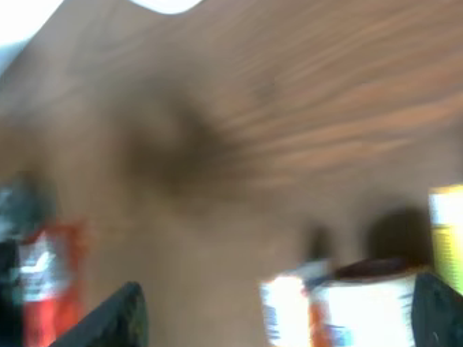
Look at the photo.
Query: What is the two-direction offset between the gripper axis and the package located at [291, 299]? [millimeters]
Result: 14 millimeters right; 156 millimeters down.
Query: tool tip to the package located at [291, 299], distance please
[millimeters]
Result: Approx. 234 millimeters.
